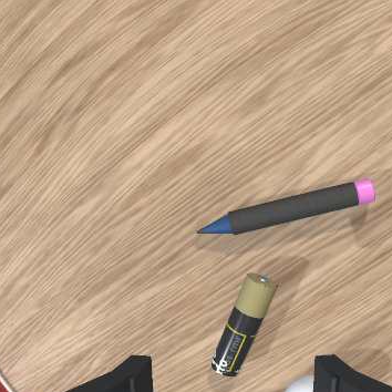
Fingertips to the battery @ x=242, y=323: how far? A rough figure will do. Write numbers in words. Six centimetres
